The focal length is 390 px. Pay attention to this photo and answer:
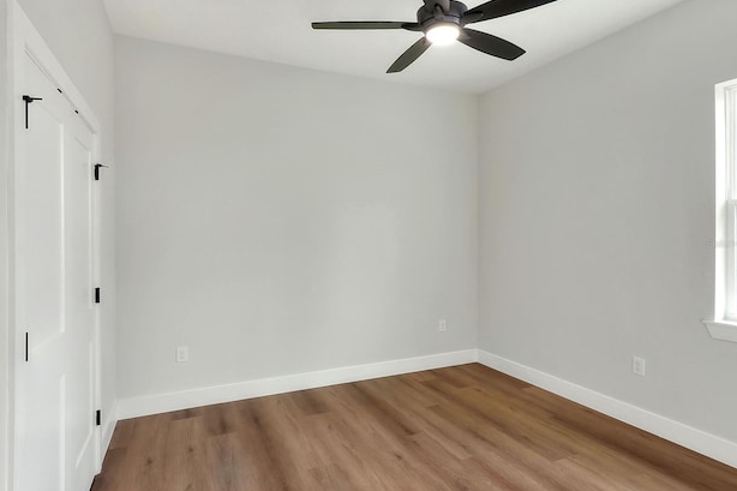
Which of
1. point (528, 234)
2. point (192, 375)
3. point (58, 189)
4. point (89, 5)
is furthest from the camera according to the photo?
point (528, 234)

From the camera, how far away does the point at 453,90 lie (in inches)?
162

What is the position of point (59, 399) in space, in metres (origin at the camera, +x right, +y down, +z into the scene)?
(-1.24, 0.62, 1.57)

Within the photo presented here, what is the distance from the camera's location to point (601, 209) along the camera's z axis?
3033mm

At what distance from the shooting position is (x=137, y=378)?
2947 mm

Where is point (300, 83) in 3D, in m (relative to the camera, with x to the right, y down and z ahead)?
(-0.60, -1.44, 3.46)

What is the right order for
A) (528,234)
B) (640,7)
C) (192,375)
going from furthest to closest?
(528,234) > (192,375) > (640,7)

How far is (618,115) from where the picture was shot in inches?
113

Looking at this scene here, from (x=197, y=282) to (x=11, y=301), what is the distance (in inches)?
81.8

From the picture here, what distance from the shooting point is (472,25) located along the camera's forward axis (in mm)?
2765

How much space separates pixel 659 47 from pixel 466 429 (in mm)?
2917

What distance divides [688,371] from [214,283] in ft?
11.1

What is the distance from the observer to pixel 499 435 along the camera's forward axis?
8.79 feet

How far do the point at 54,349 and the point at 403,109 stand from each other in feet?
11.0

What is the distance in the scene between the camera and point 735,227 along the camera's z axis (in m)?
2.38

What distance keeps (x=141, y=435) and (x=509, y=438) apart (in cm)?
250

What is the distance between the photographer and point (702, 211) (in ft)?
7.99

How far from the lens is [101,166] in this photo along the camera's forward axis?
7.43 feet

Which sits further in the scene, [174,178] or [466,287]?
[466,287]

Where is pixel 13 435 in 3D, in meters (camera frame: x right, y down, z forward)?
(-0.99, 0.53, 1.08)

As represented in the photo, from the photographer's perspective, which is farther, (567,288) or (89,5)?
(567,288)

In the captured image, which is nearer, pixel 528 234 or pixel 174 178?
pixel 174 178

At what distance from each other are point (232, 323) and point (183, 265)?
610 millimetres
